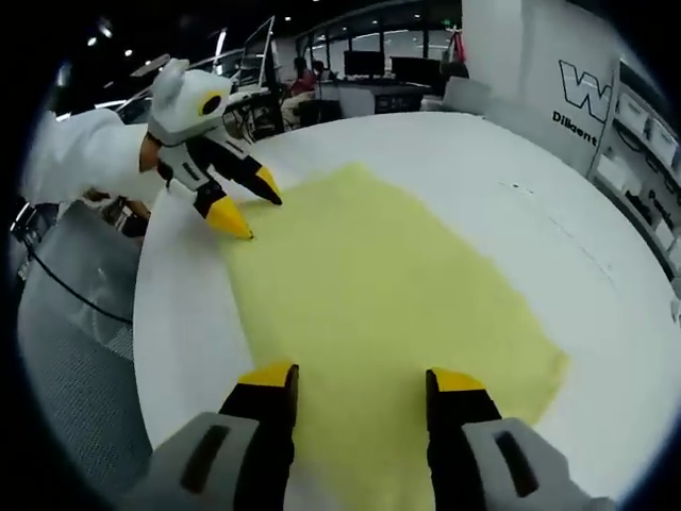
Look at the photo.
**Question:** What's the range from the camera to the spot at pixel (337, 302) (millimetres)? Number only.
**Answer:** 171

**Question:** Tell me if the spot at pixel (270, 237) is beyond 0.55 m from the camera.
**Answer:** no

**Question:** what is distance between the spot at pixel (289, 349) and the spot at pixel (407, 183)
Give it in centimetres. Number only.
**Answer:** 24.9

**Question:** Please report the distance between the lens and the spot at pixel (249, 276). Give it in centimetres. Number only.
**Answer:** 19.0

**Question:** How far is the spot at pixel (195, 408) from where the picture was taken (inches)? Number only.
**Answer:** 4.4

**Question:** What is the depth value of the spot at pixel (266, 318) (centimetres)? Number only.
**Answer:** 16.3

